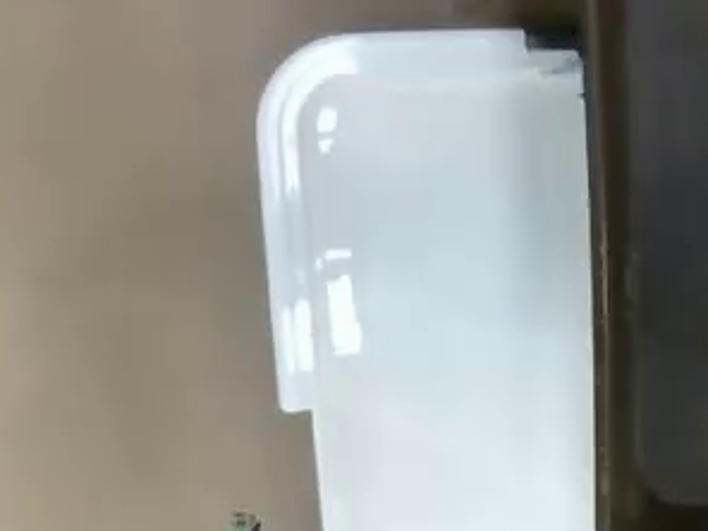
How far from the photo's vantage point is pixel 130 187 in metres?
0.435

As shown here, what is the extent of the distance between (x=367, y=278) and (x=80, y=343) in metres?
0.158

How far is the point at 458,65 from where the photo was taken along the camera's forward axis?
1.329 feet

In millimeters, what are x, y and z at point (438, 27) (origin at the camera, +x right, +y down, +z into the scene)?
(40, -117, 417)

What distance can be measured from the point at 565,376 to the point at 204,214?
20.6 centimetres

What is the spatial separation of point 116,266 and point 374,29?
0.583 ft

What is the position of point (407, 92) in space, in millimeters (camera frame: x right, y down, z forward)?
(25, -84, 414)

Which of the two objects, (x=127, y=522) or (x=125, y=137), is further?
(x=127, y=522)

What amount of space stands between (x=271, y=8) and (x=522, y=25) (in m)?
0.124

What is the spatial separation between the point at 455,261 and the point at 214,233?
123 mm

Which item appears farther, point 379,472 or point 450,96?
point 379,472

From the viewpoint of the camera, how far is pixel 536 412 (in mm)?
450

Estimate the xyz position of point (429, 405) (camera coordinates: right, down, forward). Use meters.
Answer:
(0.039, 0.073, 0.450)

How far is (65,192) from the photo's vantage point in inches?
17.13

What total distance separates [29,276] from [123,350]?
6.4 centimetres

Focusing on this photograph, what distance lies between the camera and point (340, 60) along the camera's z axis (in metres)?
0.401

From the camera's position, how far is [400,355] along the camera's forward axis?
0.444m

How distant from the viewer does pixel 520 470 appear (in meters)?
0.458

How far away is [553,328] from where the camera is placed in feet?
1.449

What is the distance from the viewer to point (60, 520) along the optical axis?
0.470 metres
